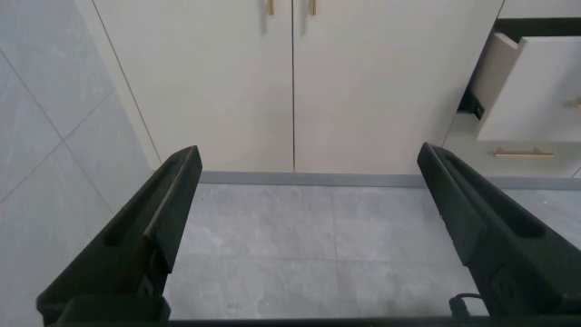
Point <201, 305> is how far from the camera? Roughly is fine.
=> ~28 inches.
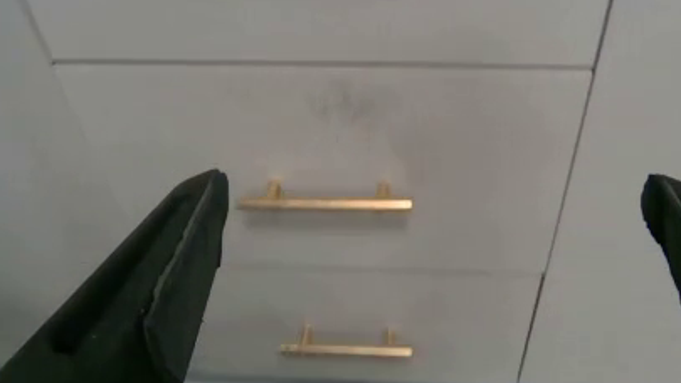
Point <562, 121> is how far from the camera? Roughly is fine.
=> ~15 inches.
